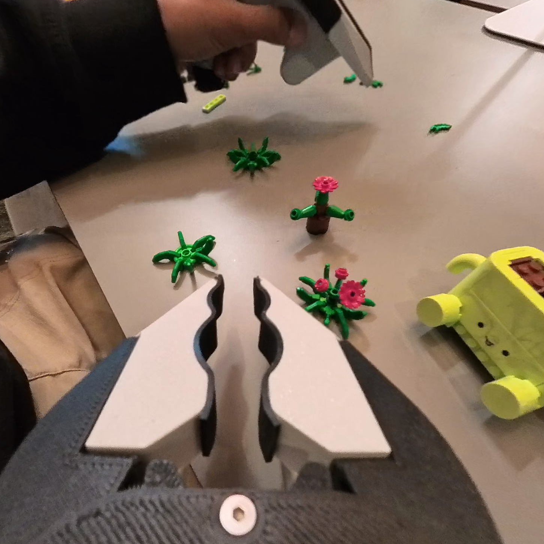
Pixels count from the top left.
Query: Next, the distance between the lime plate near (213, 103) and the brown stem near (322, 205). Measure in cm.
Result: 20.2 cm
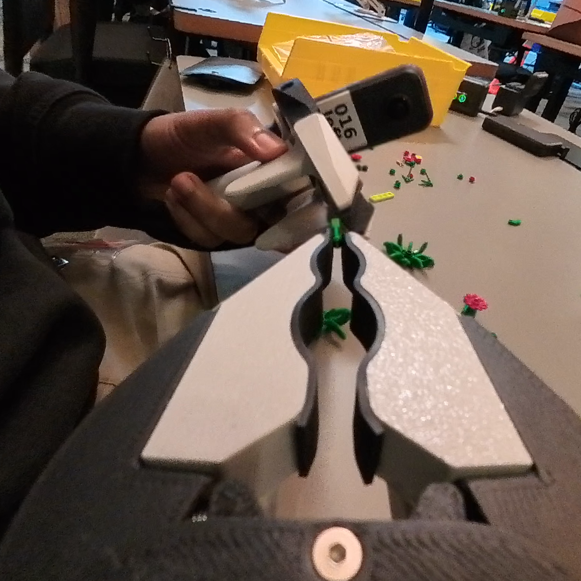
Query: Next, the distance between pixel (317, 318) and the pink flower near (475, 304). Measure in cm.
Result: 17.6 cm
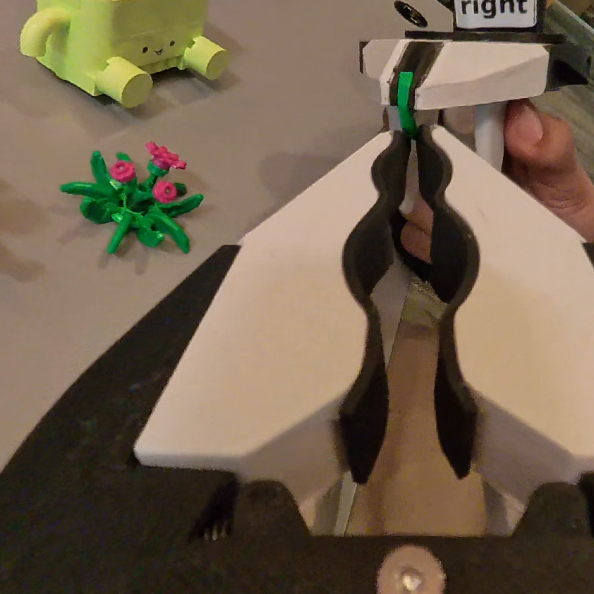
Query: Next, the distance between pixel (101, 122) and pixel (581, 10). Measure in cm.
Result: 444.4 cm
